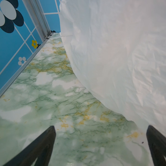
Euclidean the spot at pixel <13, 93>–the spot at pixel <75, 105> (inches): 5.8
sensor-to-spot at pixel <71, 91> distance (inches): 8.7
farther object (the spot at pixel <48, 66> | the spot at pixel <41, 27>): spot at pixel <41, 27>
